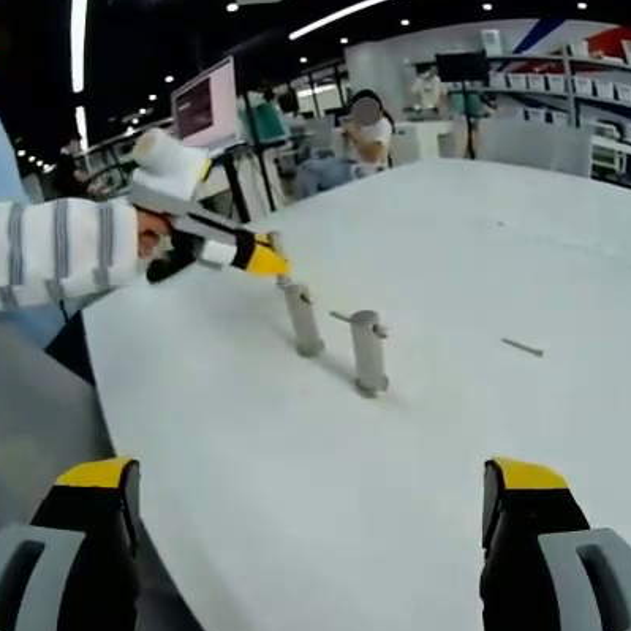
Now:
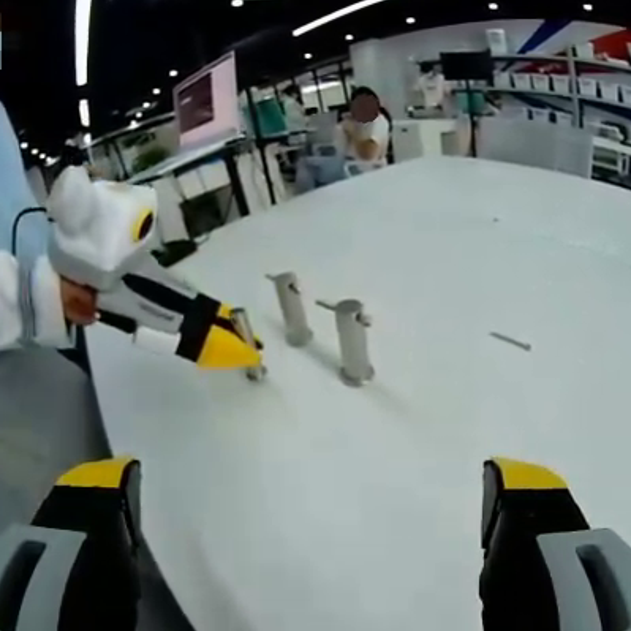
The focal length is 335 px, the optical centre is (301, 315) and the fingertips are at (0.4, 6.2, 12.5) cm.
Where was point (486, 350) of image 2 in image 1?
[496, 356]
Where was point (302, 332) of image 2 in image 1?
[313, 343]
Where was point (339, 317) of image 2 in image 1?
[354, 328]
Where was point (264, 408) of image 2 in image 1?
[274, 417]
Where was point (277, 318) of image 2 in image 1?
[287, 328]
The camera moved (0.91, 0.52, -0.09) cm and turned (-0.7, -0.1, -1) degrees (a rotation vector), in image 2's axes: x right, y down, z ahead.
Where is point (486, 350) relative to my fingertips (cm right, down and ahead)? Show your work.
Match in image 1: (496, 356)
Lens distortion: too large to triangulate
Depth: about 24.6 cm
Right of the camera: about 15.3 cm
Down from the camera: about 2.8 cm
Offset = (right, down, depth) - fingertips = (15.3, 2.8, 24.6) - (0.4, 6.2, 12.5) = (14.9, -3.4, 12.1) cm
Between the fingers? no
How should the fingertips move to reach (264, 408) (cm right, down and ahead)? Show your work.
Match in image 1: (274, 417)
Lens distortion: small
Without the rotation = (274, 417) rotated by (0.7, 0.1, 1) degrees = (273, 412)
Shift in x = 273 - 264 = 9 px, too small to triangulate
Depth: about 24.6 cm
Right of the camera: about -2.8 cm
Down from the camera: about 7.0 cm
Offset = (right, down, depth) - fingertips = (-2.8, 7.0, 24.6) - (0.4, 6.2, 12.5) = (-3.2, 0.8, 12.1) cm
Between the fingers? no
